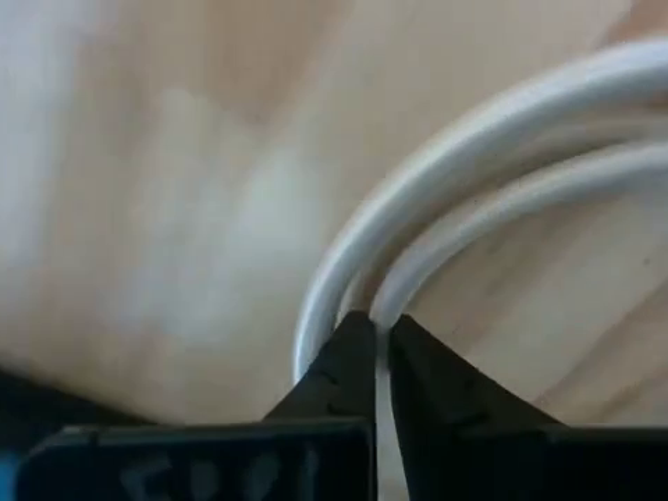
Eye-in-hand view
Q1. The spot at <454, 167> is how far from the camera?
A1. 10.4 centimeters

Q2. The spot at <178, 141> is how far from the camera?
A2. 11.8 centimeters

Q3. The spot at <241, 443> is how far from the camera?
A3. 3.5 centimeters

Q4. The spot at <135, 27> is how far from the camera?
A4. 10.2 centimeters

Q5. The spot at <149, 184> is how far from the camera?
A5. 12.7 centimeters

Q6. The spot at <2, 63> is how far from the camera?
A6. 10.9 centimeters

